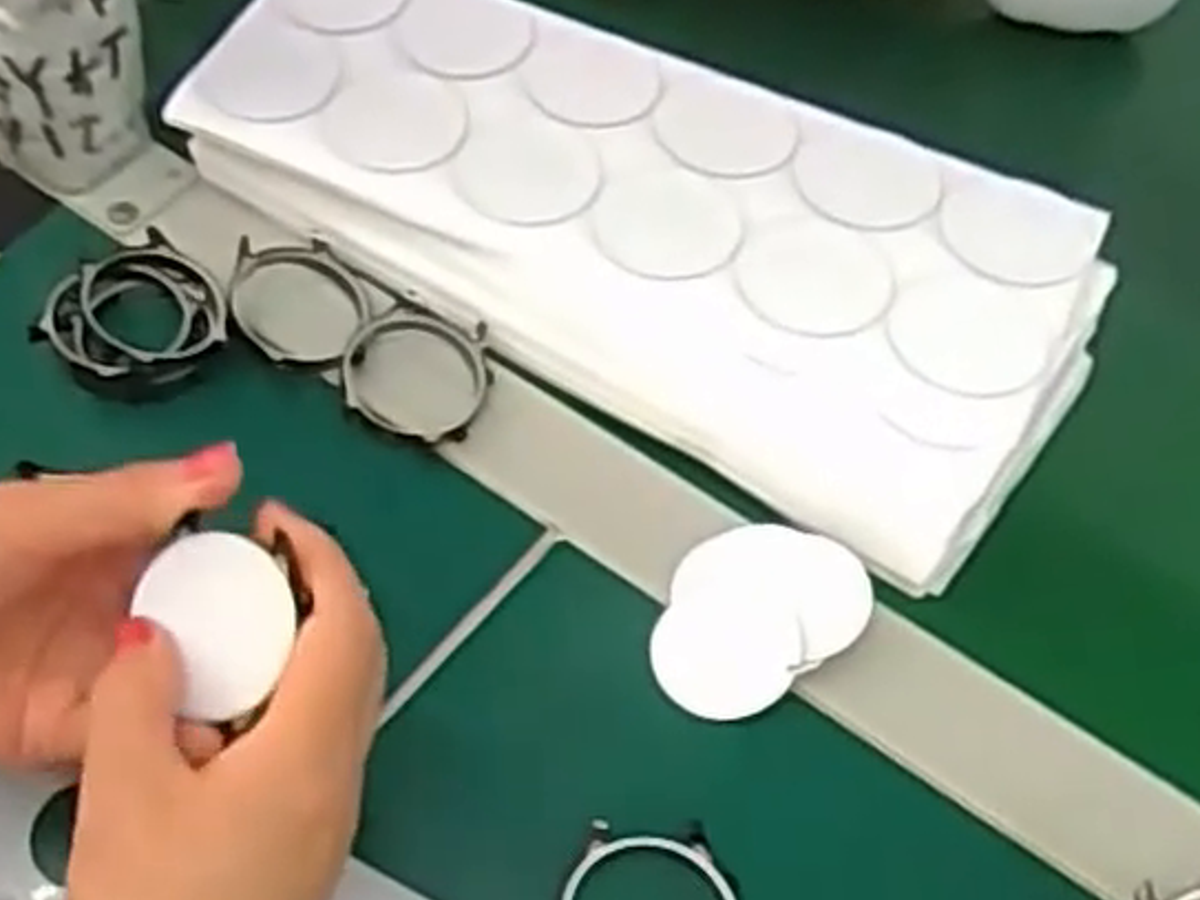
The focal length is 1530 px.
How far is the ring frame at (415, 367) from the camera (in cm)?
48.9
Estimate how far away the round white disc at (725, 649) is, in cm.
43.6
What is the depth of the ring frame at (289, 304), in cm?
49.6
